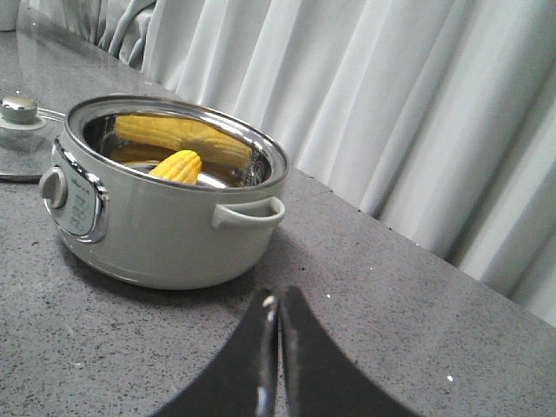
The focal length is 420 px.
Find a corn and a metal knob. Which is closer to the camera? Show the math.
Corn: pixel (176, 134), depth: about 54.4 cm
Metal knob: pixel (53, 184), depth: about 38.7 cm
Comparison: 38.7 < 54.4
Answer: metal knob
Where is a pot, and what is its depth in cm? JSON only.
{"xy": [153, 232], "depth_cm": 37.7}
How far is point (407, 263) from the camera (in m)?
0.64
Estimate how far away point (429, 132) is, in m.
0.67
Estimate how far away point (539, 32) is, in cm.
56.1
